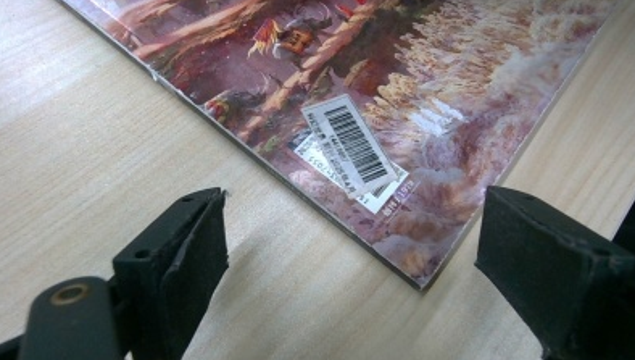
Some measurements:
How far is the surface at (365, 202) to the surface at (592, 155) (centimeters)? Reply in plain English. I'd say 9.2 cm.
How much distance separates the camera from the surface at (387, 207) (centimeters)? Reply in plain English. It's 11.4 cm away.
How far away does the surface at (365, 202) sit from the point where this was shot (centimeters)? Reply in plain English. Close to 11.5 cm.
Which is the closer of the two, the surface at (108, 2) or the surface at (592, 155)? Reply in plain English. It looks like the surface at (592, 155) is nearer.
Depth reading at the surface at (124, 199) (centimeters)? Reply in plain English. Roughly 12.2 cm.
